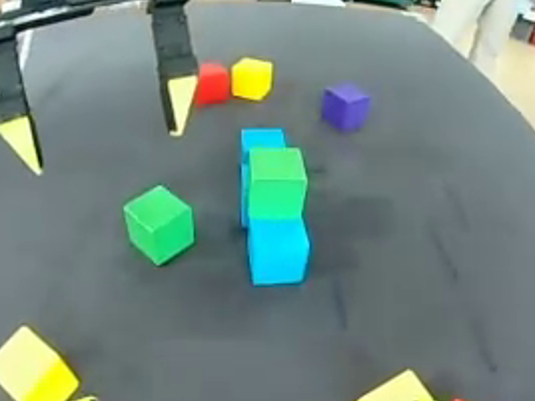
- Assuming identical actual sizes, which would cover fewer pixels: the purple cube at (348, 102) or the green cube at (158, 216)? Format: JSON
- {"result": "the purple cube"}
- Would a line sliding down from the top of the photo reach the yellow cube at (28, 370) before the green cube at (158, 216)? Format: JSON
- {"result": "no"}
- With sorted(objs, key=lambda o: -o.x), would the purple cube at (348, 102) appear after or before a detection at the image's centre column? Format: JSON
- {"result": "before"}
- Moving the yellow cube at (28, 370) only sideways to close the gap with the purple cube at (348, 102), does it go left or right? Format: JSON
- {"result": "right"}
- Which arrow key, right or left, moves a cursor on this image from the green cube at (158, 216) toward the yellow cube at (28, 370)? Format: JSON
- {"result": "left"}
